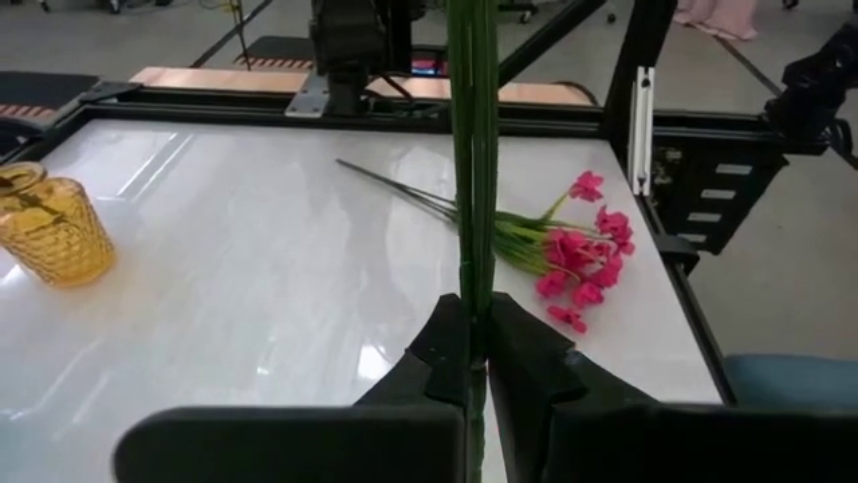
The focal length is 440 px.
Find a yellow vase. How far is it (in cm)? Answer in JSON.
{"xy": [55, 239], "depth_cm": 37.1}
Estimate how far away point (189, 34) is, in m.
3.124
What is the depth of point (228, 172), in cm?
53.3
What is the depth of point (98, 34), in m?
3.120
